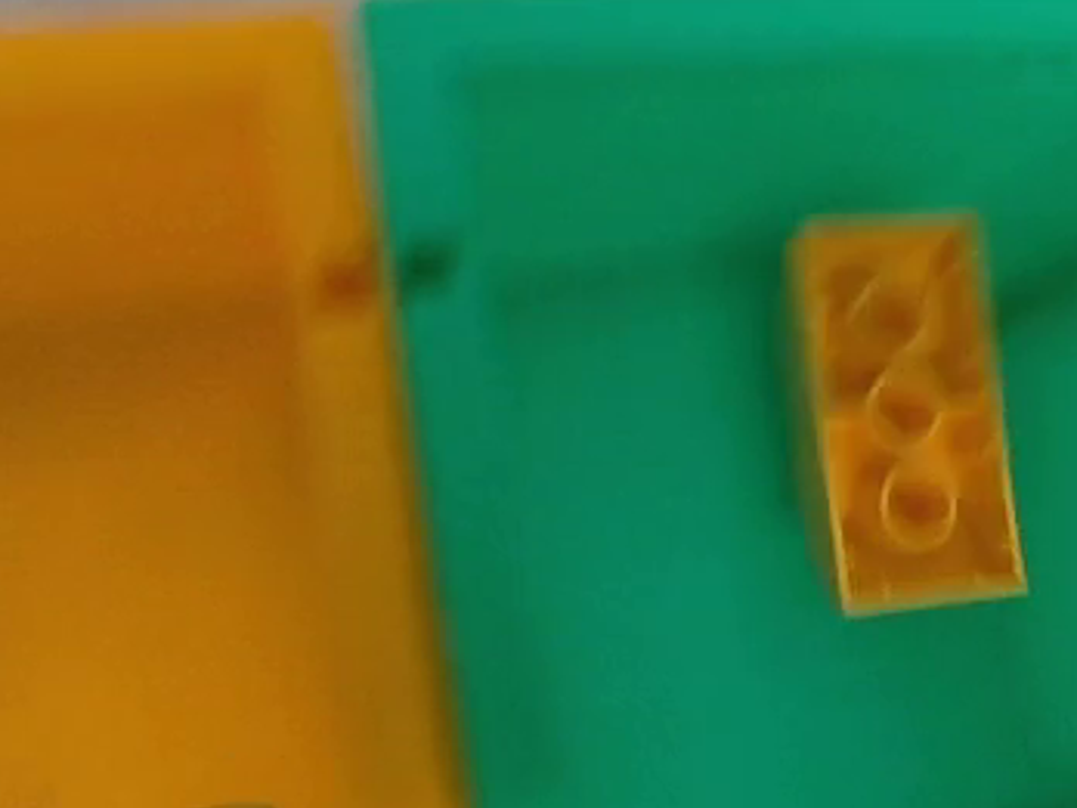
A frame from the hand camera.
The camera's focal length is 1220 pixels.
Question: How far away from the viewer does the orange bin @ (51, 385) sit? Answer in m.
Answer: The depth is 0.19 metres.

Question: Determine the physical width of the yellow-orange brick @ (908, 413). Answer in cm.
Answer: It's about 3 centimetres across.

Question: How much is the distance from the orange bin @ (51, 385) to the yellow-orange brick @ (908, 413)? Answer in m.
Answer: Around 0.14 metres, point to point.

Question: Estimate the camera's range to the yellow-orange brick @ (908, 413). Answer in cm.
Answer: I'd say 21 centimetres.

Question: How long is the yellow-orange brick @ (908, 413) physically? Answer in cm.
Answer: That's around 7 centimetres.

